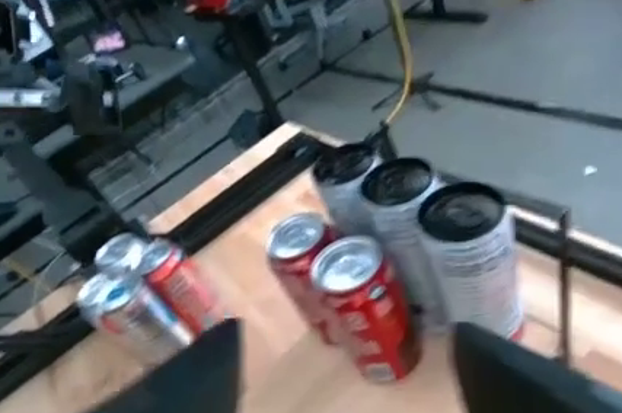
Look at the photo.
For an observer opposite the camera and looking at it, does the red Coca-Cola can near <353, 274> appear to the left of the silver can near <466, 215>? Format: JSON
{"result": "no"}
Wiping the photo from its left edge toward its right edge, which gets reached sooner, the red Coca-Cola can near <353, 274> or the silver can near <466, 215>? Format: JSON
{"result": "the red Coca-Cola can"}
